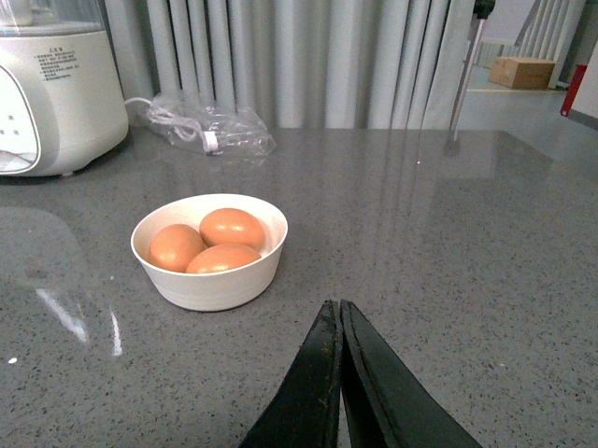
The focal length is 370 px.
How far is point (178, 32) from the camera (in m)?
0.599
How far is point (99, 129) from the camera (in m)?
0.485
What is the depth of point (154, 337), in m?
0.254
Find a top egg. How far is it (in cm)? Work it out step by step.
Location: (225, 226)
Edge pixels: (200, 225), (263, 231)
Apparent span = sqrt((263 - 200)**2 + (231 - 225)**2) = 63 px
True span ~ 5.4 cm
Distance from the camera = focal length * true span / apparent span = 370 * 5.4 / 63 = 31.7 cm
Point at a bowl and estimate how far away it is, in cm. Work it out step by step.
Location: (217, 291)
Edge pixels: (134, 252), (280, 252)
Apparent span = 280 - 134 = 146 px
True span ~ 10.5 cm
Distance from the camera = focal length * true span / apparent span = 370 * 10.5 / 146 = 26.6 cm
